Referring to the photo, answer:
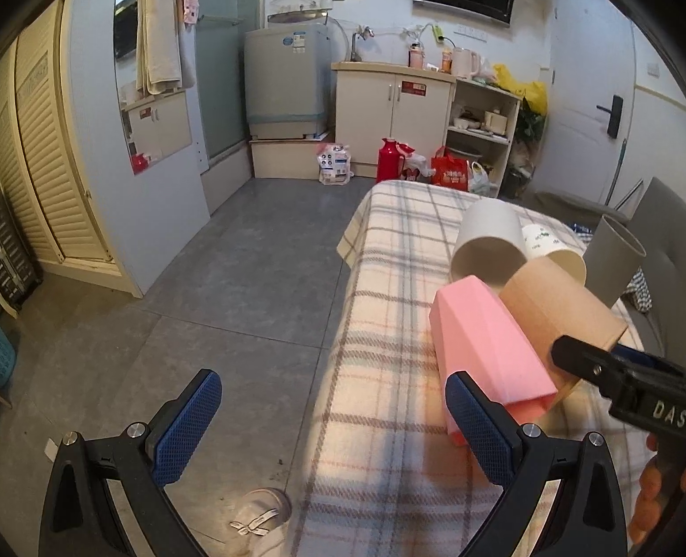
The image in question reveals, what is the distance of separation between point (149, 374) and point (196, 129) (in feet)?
3.71

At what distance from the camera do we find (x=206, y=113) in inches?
44.26

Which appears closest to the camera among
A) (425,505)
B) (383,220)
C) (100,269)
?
(425,505)

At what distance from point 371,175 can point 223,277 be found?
1.23 m

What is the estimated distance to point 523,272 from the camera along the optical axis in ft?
0.54

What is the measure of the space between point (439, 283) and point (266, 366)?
0.62 metres

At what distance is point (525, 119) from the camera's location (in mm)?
1325

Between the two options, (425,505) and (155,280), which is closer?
(425,505)

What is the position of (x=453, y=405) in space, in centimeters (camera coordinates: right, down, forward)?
(4.6, 5.1, 9.6)

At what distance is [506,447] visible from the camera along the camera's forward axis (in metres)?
0.06

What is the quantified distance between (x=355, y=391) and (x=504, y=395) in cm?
9.3

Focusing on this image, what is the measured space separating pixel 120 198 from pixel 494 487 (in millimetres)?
1139

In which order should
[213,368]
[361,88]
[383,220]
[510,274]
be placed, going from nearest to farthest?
[510,274], [383,220], [213,368], [361,88]

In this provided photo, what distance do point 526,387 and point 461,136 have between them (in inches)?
76.92

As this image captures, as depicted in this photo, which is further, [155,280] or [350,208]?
[350,208]

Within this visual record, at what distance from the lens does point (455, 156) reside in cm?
156.2

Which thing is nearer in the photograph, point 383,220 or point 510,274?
point 510,274

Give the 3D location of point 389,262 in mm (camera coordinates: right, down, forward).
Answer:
(44, -16, 261)

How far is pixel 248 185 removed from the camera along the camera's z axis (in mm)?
1666

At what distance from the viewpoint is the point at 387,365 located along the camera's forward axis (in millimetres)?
177

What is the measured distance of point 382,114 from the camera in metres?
1.46

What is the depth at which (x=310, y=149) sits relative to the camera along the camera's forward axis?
62.71 inches

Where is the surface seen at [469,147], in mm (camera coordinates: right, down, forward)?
(892, -930, 1614)
